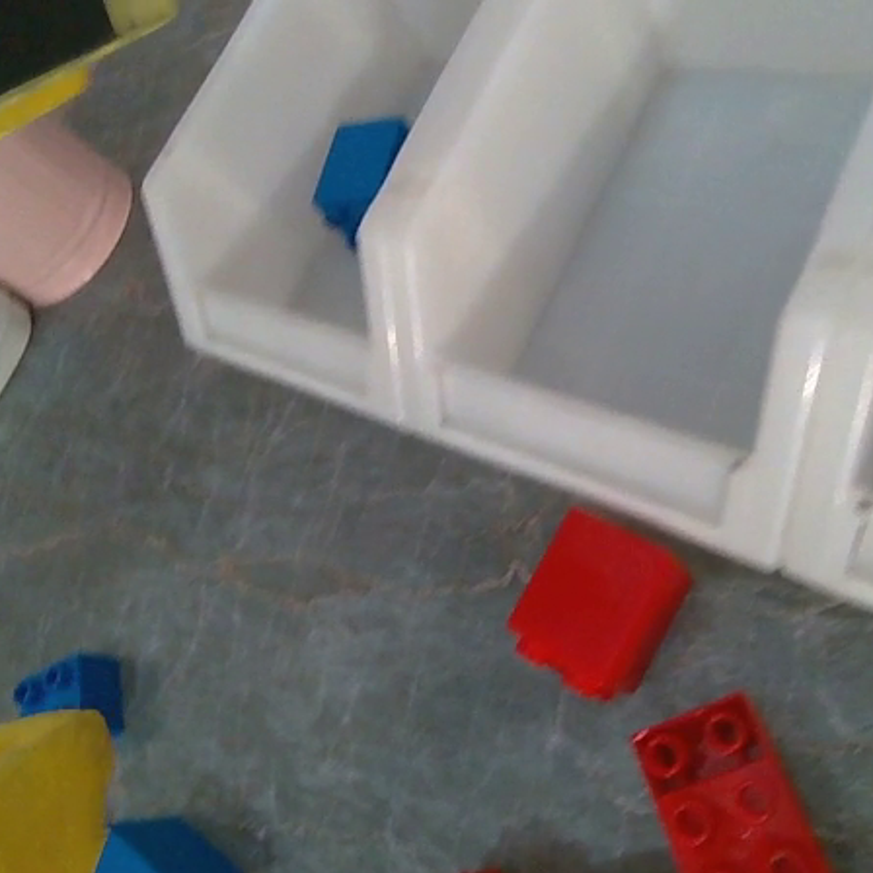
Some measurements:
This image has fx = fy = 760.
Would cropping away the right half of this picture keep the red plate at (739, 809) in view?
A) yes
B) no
B)
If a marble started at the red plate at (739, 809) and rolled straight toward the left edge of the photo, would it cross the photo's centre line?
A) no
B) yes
B)
